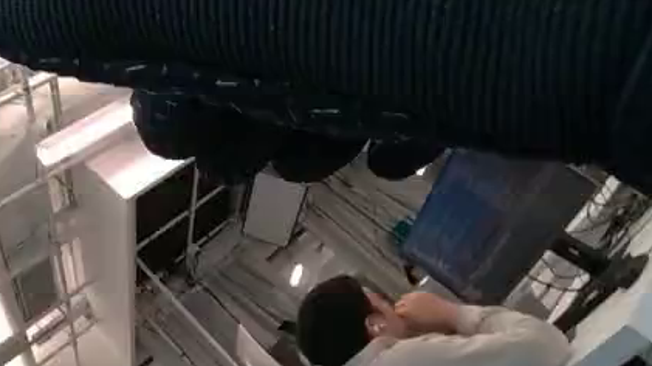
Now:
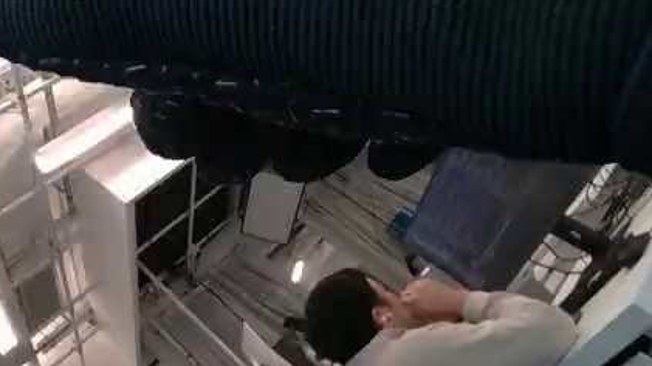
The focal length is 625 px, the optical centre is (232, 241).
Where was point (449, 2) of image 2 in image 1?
on the gripper
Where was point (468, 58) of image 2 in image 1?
on the gripper
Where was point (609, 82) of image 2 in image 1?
on the gripper
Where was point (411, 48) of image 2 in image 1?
on the gripper
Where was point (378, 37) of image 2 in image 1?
on the gripper
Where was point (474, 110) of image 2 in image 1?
on the gripper
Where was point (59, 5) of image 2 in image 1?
on the gripper
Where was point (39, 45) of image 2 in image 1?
on the gripper
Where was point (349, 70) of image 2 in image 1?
on the gripper
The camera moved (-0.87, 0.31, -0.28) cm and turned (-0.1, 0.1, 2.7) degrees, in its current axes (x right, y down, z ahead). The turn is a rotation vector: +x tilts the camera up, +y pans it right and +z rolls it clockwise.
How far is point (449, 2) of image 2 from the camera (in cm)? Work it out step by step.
Match in image 1: it moves with the camera, so can't triangulate
Estimated depth ≈ 5.7 cm
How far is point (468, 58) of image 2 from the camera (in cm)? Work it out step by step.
Match in image 1: it moves with the camera, so can't triangulate
Estimated depth ≈ 5.8 cm
